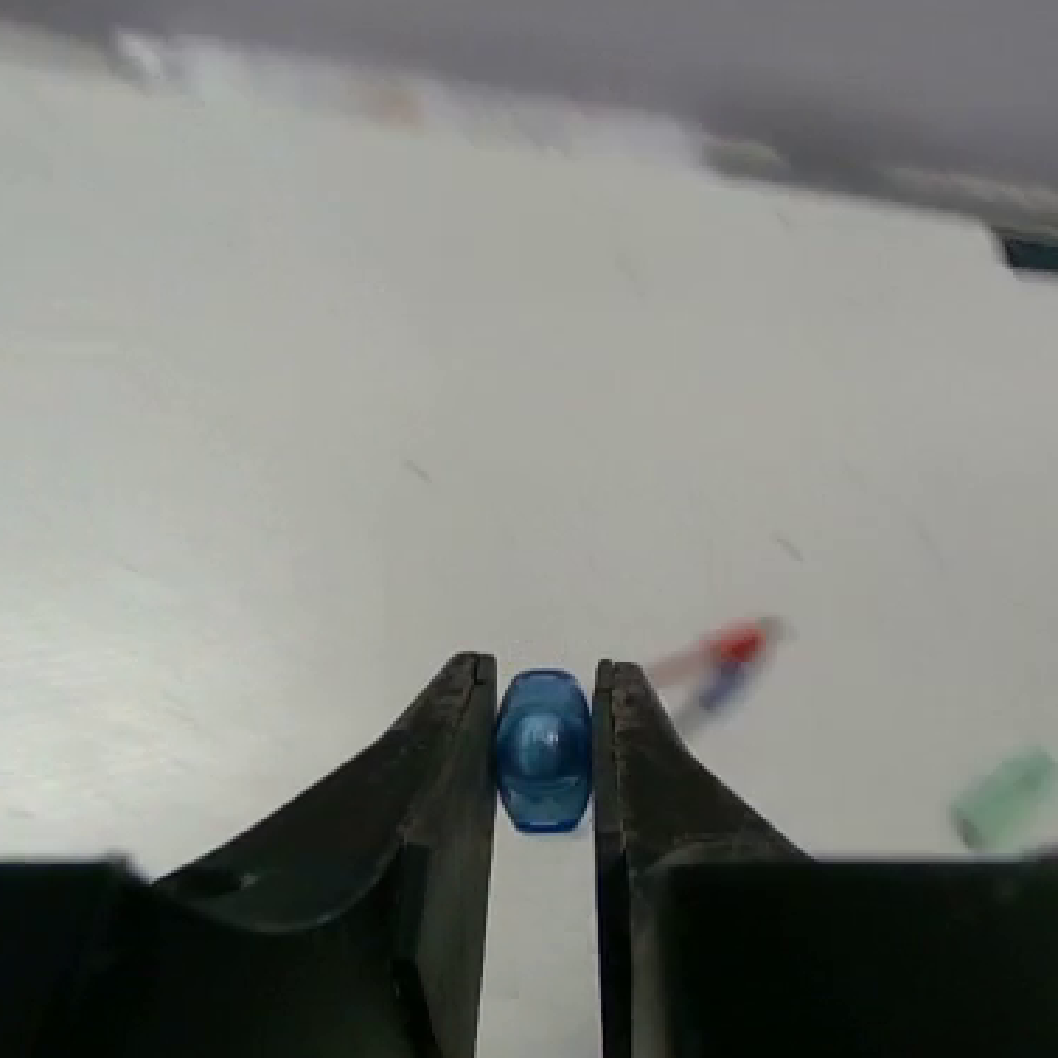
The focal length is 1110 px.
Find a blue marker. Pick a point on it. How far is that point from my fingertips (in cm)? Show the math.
Where the fingertips would meet: at (548, 684), depth ≈ 14.9 cm
Blue marker: at (543, 725), depth ≈ 13.2 cm
Ahead = object depth - fingertip depth = 13.2 - 14.9 = -1.7 cm
Right of the fingertips ≈ 0.0 cm
Down from the fingertips ≈ 0.3 cm
Straight-line distance = √(ahead² + right² + down²) = √((-1.7)² + 0.0² + 0.3²) = 1.7 cm
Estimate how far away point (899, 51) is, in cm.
63.4
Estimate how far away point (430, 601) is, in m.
0.453
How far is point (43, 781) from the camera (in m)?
0.358
